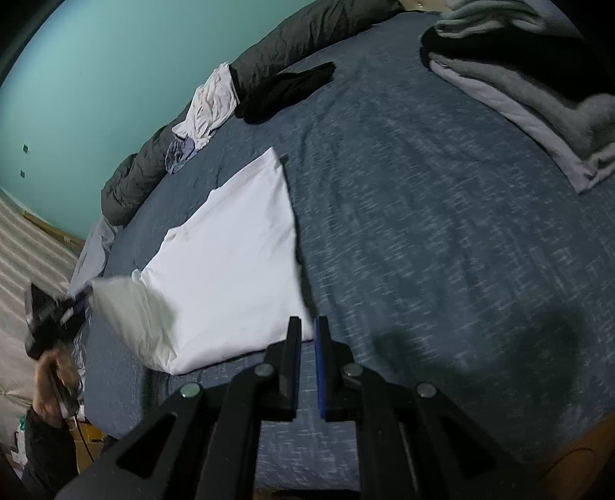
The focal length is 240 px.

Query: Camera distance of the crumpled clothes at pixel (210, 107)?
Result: 72.5cm
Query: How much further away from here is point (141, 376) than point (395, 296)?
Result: 19.1cm
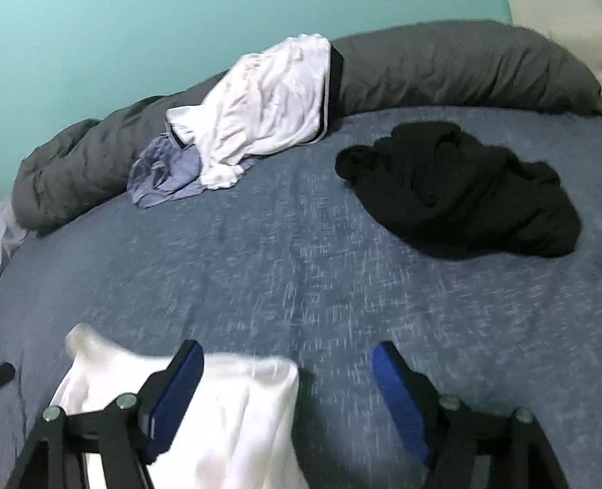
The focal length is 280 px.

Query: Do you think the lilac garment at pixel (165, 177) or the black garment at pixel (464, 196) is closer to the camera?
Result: the black garment
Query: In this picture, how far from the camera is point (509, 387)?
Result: 13.7cm
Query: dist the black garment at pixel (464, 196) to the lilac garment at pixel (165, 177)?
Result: 48.7cm
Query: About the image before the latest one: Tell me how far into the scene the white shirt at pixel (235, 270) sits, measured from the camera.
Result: 30.2cm
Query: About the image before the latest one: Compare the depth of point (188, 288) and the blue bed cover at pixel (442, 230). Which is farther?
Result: point (188, 288)
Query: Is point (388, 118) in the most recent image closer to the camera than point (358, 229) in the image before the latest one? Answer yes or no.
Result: no
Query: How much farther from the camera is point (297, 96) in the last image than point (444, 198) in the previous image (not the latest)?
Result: 29.0cm
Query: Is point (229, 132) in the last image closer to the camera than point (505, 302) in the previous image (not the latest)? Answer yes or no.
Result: no
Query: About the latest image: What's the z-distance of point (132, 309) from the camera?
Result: 28.7cm
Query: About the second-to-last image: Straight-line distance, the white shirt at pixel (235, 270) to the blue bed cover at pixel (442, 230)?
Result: 24.7cm
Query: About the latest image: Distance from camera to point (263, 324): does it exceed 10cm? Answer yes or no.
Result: yes
